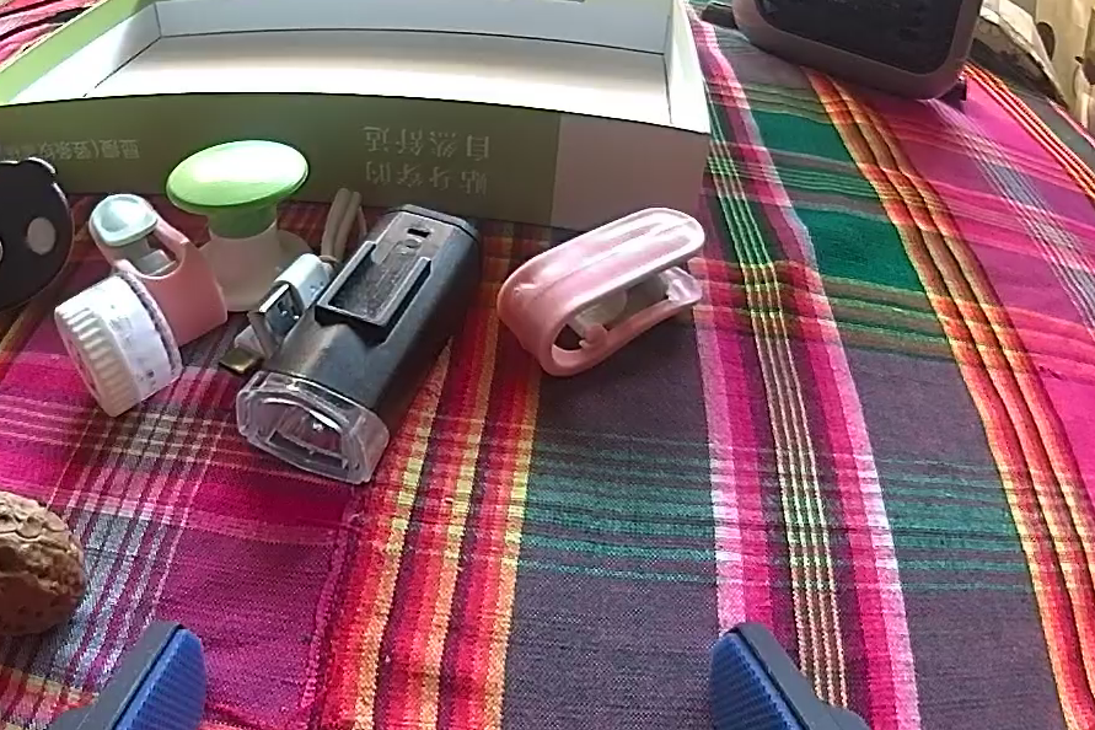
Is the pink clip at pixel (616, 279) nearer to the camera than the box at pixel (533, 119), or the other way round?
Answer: I'd say the pink clip.
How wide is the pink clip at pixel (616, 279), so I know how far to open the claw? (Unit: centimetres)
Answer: Around 2.5 centimetres across.
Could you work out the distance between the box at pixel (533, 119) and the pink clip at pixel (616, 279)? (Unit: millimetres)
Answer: roughly 52 millimetres
